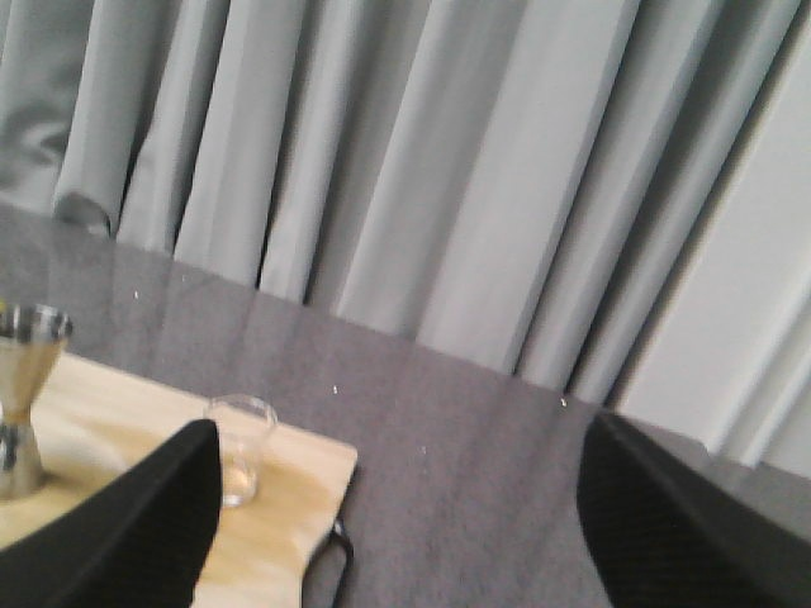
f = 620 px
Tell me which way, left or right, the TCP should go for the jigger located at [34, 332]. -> left
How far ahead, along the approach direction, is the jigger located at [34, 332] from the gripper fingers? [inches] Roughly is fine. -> 9
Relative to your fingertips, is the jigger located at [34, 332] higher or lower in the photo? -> higher
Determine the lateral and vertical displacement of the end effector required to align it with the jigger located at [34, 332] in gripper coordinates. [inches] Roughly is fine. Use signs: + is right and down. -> (-8, 3)
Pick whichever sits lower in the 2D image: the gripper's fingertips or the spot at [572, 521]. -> the spot at [572, 521]
